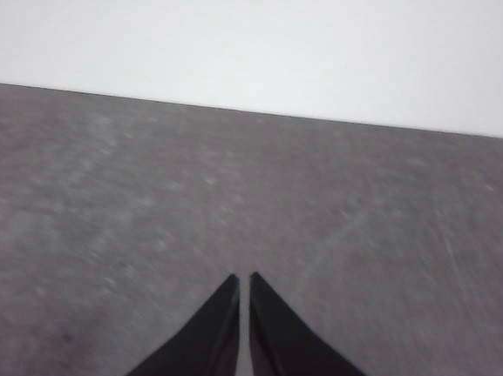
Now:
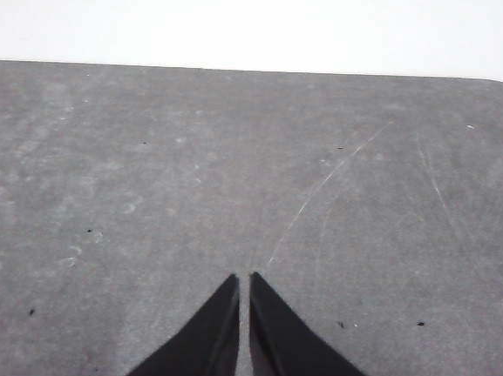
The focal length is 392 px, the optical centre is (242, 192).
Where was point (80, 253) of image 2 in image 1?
[114, 286]
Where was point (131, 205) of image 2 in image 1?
[162, 243]
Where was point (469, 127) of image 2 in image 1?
[489, 189]
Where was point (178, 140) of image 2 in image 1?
[209, 181]
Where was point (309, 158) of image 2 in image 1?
[329, 209]
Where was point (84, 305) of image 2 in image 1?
[115, 336]
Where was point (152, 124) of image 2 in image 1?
[186, 163]
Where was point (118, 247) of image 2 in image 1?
[148, 283]
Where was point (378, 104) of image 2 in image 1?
[401, 158]
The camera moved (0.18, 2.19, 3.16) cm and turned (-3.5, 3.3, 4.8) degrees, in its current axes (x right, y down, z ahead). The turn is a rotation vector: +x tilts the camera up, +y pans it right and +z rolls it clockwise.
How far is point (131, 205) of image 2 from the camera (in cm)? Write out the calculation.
Match in image 1: (162, 243)
Lens distortion: small
Without the rotation = (162, 243) rotated by (3.5, -3.3, -4.8) degrees = (142, 227)
Parallax in y = 227 - 205 = 22 px
Pixels from centre = 227 - 192 = 35 px
Depth = (focal length * move down - pixels from centre * move ahead) / parallax = (392 * 2.19 - 35 * 3.16) / 22 = (858.48 - 110.6) / 22 = 747.88 / 22 = 34.0 cm
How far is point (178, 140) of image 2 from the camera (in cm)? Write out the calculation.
Match in image 1: (209, 181)
Lens distortion: small
Without the rotation = (209, 181) rotated by (3.5, -3.3, -4.8) degrees = (184, 161)
Parallax in y = 161 - 140 = 21 px
Pixels from centre = 161 - 192 = -31 px
Depth = (focal length * move down - pixels from centre * move ahead) / parallax = (392 * 2.19 - (-31) * 3.16) / 21 = (858.48 - (-97.96)) / 21 = 956.44 / 21 = 45.5 cm
